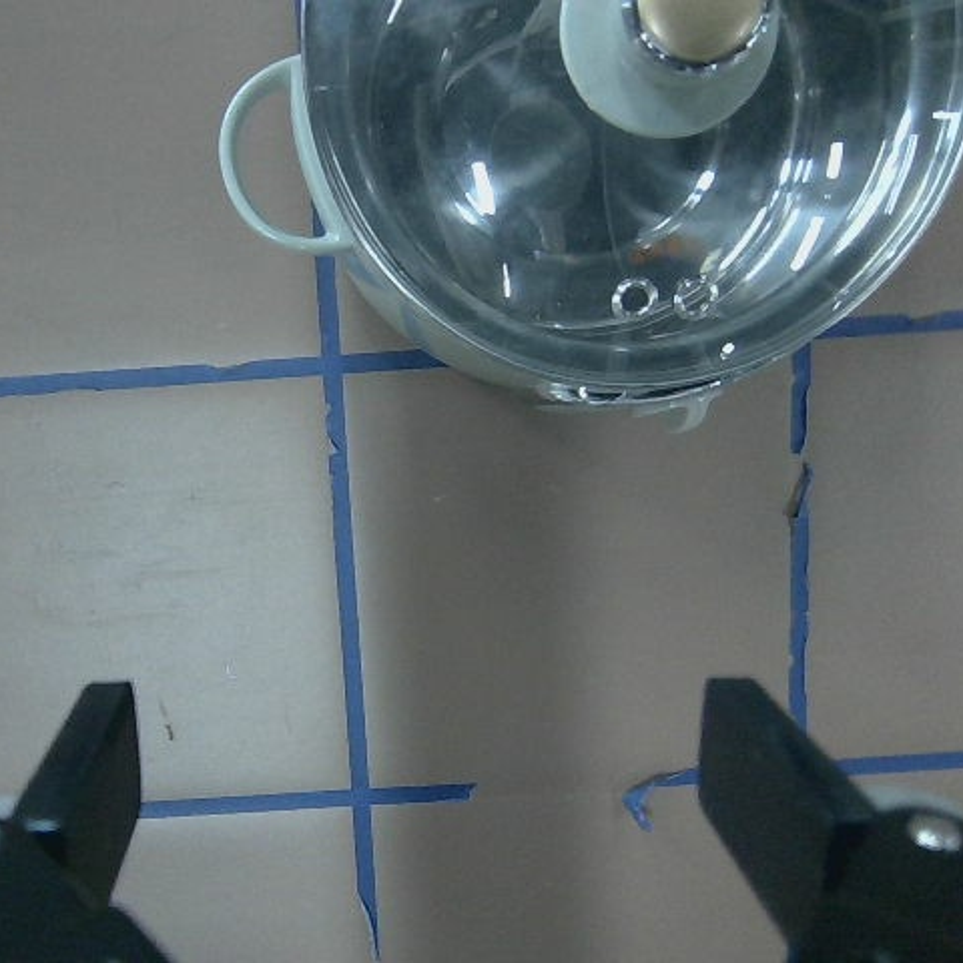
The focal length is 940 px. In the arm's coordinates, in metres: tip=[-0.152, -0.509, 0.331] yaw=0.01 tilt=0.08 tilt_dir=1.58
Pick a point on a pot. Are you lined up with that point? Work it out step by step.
Pot: pixel (594, 181)
Spot straight below the gripper: (387, 474)
Gap right in the picture ≈ 0.093 m
Gap up in the picture ≈ 0.136 m
Picture right, in the arm's axes = (cos(yaw), sin(yaw)) = (cos(0.01), sin(0.01)) = (1.000, 0.010)
Picture up, in the arm's axes = (-sin(yaw), cos(yaw)) = (-0.010, 1.000)
Move = gap right × picture right + gap up × picture up = 0.093 × (1.000, 0.010) + 0.136 × (-0.010, 1.000) = (0.092, 0.137) m
New position = tip + move = (-0.152, -0.509) + (0.092, 0.137) = (-0.060, -0.372) m
Length of the move = √(0.092² + 0.137²) = 0.165 m
Lined up (within 0.02 m)? 0.165 ≥ 0.02, so no
